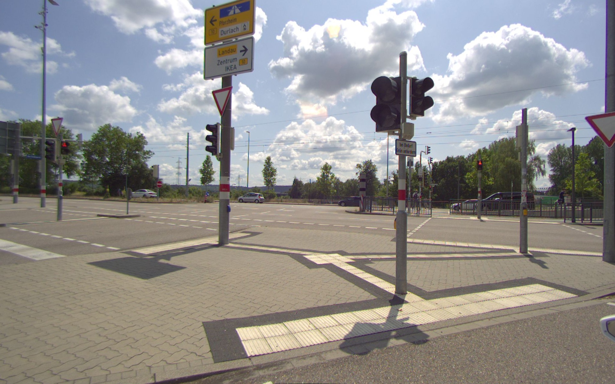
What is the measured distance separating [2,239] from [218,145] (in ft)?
19.4

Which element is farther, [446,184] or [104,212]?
[446,184]

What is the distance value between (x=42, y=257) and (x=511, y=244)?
11484 millimetres

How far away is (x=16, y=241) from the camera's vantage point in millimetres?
7963

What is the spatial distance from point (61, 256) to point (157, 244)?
2.16m

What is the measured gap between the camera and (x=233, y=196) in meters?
58.8

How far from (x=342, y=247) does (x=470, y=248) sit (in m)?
3.40

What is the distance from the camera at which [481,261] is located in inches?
268

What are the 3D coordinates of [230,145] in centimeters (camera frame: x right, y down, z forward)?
(-225, -134, 889)

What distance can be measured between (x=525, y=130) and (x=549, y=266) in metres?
3.67

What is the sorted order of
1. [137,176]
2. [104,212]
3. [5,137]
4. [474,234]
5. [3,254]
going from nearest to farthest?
[3,254] < [474,234] < [104,212] < [5,137] < [137,176]

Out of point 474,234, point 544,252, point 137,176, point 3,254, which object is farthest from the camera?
point 137,176

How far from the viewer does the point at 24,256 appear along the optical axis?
642cm

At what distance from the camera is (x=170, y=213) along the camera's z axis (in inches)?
659

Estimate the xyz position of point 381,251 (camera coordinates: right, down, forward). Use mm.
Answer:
(1780, 1353, 7794)

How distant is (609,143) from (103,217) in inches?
679

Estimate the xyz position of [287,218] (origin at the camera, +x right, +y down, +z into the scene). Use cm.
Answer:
(-111, 112, 1539)

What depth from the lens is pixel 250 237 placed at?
9.65 m

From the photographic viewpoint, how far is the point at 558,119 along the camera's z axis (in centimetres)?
730

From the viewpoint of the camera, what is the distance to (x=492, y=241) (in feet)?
31.0

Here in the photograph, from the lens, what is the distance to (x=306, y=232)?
1014 centimetres

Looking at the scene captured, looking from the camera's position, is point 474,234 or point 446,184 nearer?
point 474,234
